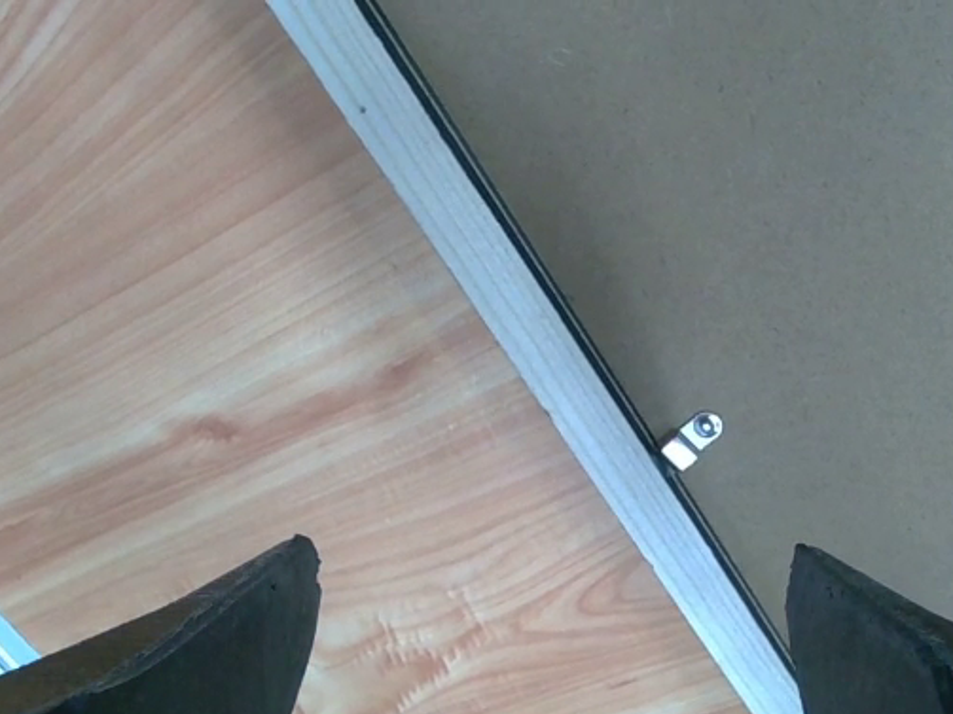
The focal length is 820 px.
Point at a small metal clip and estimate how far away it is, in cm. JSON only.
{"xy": [690, 440], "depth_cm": 20.3}
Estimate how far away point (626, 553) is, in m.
0.23
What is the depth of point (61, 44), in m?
0.18
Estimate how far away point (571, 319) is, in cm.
19.4
